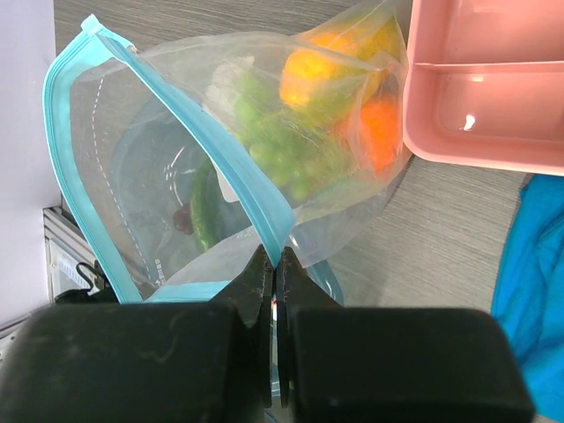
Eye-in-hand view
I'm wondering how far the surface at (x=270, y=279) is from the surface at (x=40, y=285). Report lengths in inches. 37.9 inches
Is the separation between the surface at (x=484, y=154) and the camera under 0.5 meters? Yes
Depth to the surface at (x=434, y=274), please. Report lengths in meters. 0.341 meters
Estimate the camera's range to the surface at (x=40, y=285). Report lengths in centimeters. 84.3 centimeters
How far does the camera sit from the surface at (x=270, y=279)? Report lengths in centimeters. 10.2 centimeters
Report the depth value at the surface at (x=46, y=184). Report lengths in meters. 0.748 meters
